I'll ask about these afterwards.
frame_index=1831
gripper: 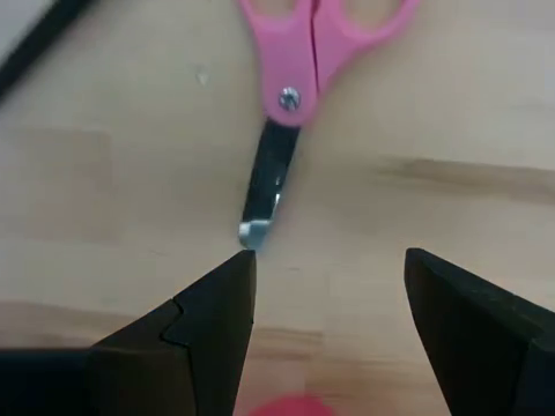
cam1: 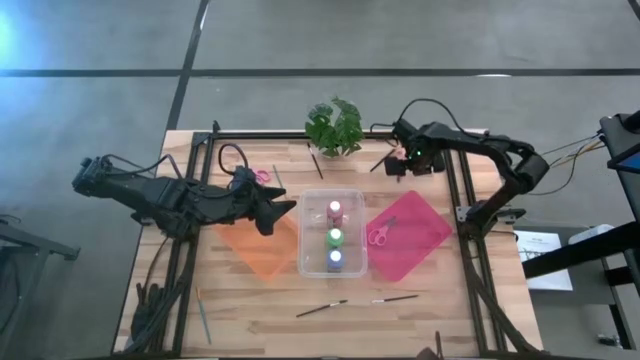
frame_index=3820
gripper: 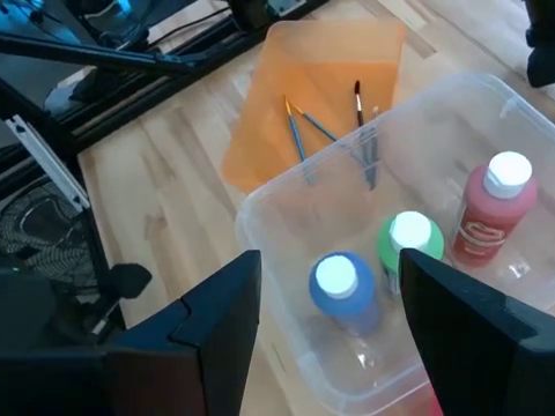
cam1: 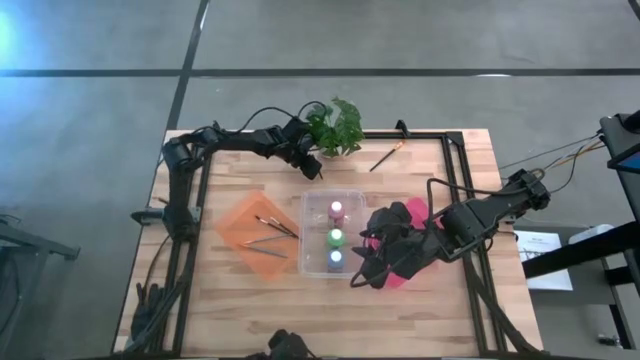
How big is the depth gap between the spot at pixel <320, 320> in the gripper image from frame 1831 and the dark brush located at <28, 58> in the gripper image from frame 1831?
2.6 cm farther.
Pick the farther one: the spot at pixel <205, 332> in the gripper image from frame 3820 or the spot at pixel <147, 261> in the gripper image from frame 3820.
The spot at pixel <147, 261> in the gripper image from frame 3820.
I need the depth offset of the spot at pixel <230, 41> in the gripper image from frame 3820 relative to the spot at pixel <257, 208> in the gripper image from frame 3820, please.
It's 28.8 cm deeper.
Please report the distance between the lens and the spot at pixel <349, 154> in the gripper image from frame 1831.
Depth: 13.2 cm.
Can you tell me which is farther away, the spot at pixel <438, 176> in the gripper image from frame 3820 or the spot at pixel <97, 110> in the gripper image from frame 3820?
It's the spot at pixel <97, 110> in the gripper image from frame 3820.
